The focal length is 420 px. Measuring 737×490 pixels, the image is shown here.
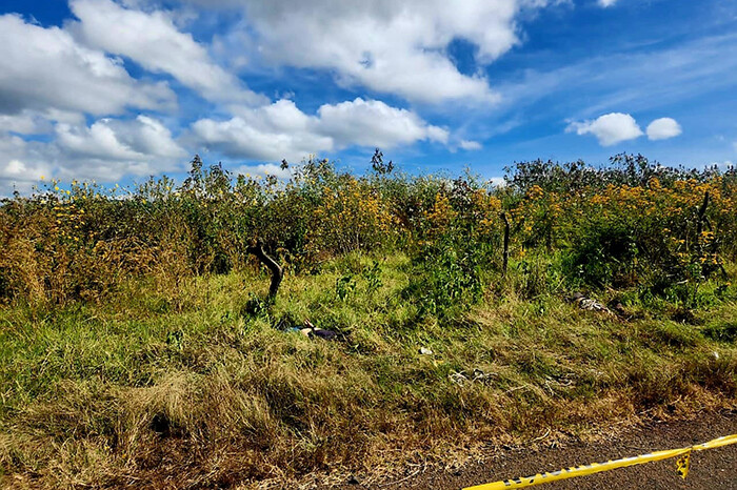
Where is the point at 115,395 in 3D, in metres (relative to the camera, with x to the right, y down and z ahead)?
(-1.86, 1.11, 3.09)

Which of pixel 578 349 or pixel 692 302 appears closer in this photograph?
pixel 578 349

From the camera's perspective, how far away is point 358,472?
254 centimetres

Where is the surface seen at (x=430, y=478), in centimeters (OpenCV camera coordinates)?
(36, 138, 247)

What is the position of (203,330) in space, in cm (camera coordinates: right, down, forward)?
(-165, 86, 420)

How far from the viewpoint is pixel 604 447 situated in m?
2.75

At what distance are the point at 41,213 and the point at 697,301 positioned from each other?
27.3 feet

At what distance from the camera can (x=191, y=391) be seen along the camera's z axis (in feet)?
10.3

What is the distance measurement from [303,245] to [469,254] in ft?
8.94

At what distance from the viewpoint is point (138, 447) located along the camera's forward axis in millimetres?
2711

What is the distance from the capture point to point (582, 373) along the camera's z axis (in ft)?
11.4

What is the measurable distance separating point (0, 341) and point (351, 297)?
352 cm

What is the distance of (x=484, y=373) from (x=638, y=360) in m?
1.42

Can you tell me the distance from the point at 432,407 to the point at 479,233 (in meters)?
4.50

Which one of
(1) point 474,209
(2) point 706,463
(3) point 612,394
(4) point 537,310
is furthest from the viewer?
(1) point 474,209

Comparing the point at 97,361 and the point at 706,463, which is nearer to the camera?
the point at 706,463

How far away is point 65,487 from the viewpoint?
2.41m

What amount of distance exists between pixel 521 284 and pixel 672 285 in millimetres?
1837

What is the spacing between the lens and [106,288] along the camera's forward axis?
4746mm

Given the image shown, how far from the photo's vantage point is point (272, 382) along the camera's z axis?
322 cm

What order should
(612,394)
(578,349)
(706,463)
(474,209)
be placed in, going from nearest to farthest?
(706,463), (612,394), (578,349), (474,209)

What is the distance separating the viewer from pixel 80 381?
10.8ft

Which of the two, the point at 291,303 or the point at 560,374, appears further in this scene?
the point at 291,303
